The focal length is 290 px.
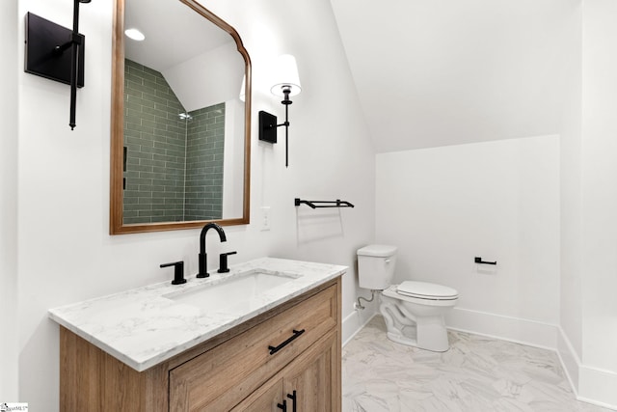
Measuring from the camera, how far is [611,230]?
169cm

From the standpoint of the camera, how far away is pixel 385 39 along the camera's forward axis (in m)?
2.29

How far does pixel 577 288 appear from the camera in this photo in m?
1.83

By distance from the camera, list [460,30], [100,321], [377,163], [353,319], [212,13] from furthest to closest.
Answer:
[377,163]
[353,319]
[460,30]
[212,13]
[100,321]

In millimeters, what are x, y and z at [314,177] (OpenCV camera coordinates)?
(44, -202, 2045)

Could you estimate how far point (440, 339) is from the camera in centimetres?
229

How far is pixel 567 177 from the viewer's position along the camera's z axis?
82.7 inches

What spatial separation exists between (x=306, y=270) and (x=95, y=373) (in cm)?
79

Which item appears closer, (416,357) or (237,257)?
(237,257)

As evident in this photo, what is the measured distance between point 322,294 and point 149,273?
2.18 feet

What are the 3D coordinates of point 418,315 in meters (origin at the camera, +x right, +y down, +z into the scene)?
(0.88, 0.87, 2.33)

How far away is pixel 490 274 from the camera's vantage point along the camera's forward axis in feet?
8.55

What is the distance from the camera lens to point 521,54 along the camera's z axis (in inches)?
82.4

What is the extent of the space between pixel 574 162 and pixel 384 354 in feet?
6.15

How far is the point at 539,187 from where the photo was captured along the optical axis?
241cm

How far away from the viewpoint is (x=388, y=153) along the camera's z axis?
3.09m

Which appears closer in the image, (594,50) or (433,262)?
(594,50)

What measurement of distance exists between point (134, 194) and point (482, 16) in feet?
7.86

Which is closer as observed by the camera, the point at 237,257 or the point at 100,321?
the point at 100,321

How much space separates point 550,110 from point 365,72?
1462 millimetres

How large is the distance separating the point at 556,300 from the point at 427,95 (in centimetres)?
197

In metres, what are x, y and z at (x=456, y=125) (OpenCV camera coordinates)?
(1.32, -0.71, 2.61)

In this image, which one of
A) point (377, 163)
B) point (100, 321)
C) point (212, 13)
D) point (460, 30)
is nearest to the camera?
point (100, 321)
